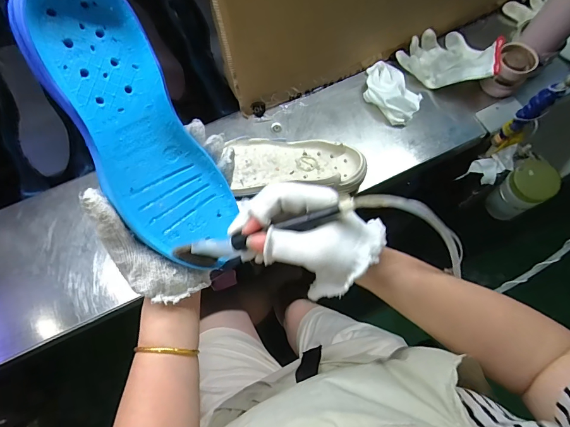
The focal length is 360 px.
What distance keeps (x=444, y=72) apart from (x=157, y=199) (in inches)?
22.67

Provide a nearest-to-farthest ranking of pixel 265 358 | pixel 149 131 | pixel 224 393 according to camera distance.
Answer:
pixel 149 131 < pixel 224 393 < pixel 265 358

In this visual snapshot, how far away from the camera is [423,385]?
27.2 centimetres

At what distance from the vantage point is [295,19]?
550mm

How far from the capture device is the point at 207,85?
2.401ft

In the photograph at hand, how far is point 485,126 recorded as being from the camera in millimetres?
636

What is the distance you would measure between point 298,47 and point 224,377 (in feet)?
1.84

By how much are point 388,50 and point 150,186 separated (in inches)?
22.09

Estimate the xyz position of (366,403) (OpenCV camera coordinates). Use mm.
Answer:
(56, 130, 243)

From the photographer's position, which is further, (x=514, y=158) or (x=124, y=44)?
(x=514, y=158)

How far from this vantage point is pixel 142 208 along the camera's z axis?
310 mm

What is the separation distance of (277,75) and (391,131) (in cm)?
22.3

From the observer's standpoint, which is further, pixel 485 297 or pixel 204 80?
pixel 204 80

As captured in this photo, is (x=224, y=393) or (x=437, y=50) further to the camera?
(x=437, y=50)

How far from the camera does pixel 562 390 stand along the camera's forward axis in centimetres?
27.6

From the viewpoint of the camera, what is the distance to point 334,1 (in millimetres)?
529

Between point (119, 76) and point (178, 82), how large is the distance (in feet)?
1.54

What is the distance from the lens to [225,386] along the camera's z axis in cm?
58.4

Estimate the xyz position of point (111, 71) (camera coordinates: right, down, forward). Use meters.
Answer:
(-0.134, -0.110, 0.276)

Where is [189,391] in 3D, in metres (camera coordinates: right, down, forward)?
(-0.091, 0.169, 0.337)

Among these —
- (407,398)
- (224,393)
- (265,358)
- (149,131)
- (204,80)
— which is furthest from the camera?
(204,80)

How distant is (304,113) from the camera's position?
0.65 m

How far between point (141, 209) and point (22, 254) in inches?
15.68
